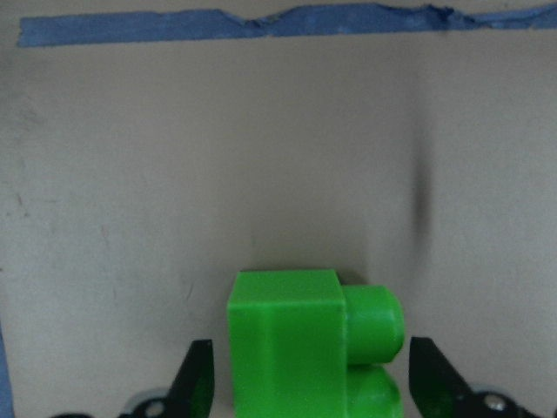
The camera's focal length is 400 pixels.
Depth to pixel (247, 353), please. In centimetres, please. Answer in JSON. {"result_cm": 12.7}
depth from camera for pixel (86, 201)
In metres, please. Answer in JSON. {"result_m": 0.154}
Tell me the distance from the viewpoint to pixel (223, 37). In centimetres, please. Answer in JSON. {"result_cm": 14.3}
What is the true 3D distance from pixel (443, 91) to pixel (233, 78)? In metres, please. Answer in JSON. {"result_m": 0.075}
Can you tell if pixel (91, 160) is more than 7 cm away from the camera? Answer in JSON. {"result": true}
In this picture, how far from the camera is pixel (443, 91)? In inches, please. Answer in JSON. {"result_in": 5.7}
